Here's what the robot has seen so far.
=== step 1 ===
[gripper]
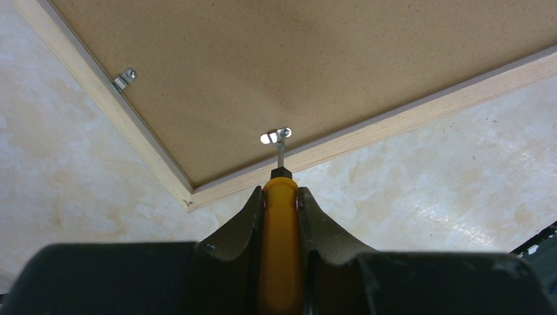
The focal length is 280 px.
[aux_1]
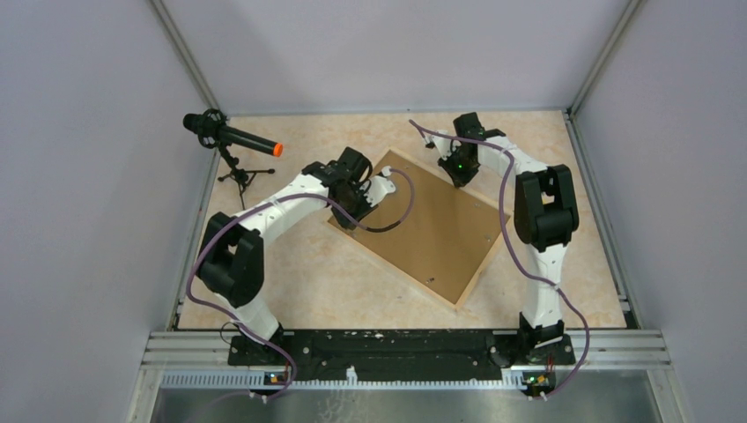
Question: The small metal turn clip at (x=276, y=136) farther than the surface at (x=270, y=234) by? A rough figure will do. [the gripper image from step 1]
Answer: ~98 millimetres

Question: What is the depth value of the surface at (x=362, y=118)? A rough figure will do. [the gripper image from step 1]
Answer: ~194 millimetres

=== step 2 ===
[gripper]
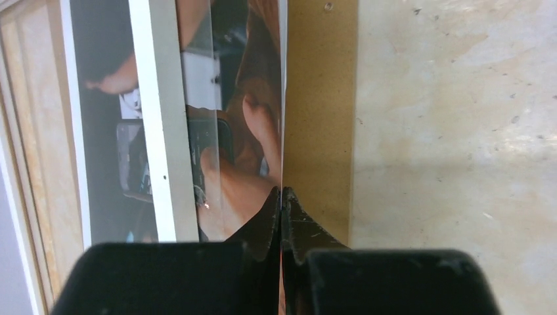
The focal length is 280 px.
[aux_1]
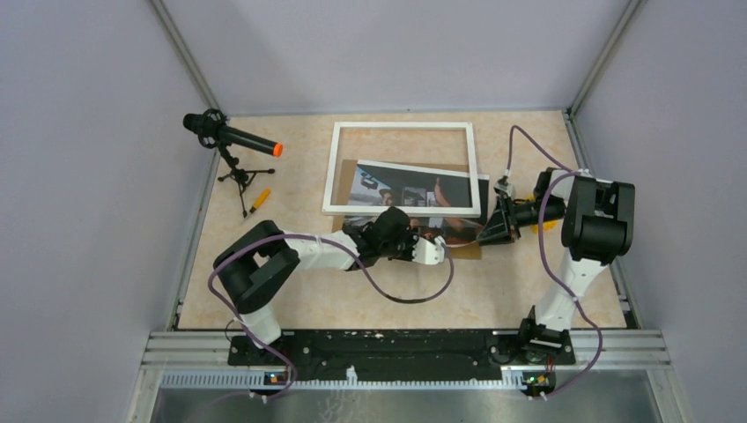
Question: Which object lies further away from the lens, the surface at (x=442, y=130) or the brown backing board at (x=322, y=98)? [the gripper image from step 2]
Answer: The brown backing board at (x=322, y=98)

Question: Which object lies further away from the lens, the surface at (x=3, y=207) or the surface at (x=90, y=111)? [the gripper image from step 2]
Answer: The surface at (x=3, y=207)

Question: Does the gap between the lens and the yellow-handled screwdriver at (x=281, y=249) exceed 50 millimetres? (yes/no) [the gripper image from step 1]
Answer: Yes

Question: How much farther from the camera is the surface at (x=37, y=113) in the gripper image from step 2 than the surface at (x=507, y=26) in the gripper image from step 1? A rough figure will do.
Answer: 169 millimetres

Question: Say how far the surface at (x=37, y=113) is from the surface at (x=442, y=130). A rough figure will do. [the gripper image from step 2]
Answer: ~418 millimetres

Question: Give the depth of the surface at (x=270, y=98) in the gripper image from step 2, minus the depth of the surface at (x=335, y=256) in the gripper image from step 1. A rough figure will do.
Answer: 97 millimetres

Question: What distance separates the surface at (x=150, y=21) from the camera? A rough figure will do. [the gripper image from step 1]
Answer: ~169 millimetres

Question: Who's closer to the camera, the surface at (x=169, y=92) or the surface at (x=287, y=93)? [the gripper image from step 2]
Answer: The surface at (x=287, y=93)

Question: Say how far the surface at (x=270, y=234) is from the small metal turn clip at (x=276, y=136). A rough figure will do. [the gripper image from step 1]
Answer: ~107 millimetres

